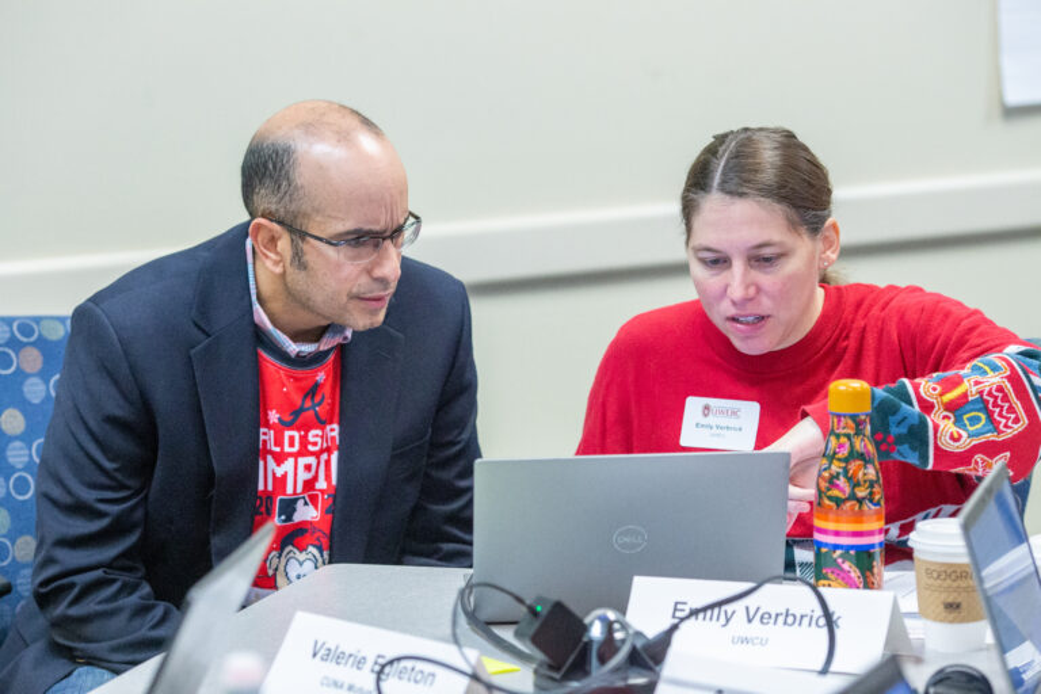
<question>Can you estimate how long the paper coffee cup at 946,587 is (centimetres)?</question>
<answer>12 centimetres</answer>
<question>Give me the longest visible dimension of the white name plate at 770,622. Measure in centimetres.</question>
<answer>26 centimetres</answer>
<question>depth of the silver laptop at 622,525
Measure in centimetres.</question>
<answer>155 centimetres</answer>
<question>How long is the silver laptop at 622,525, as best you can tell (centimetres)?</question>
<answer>30 centimetres</answer>
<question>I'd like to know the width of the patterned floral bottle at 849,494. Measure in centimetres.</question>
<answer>6 centimetres</answer>
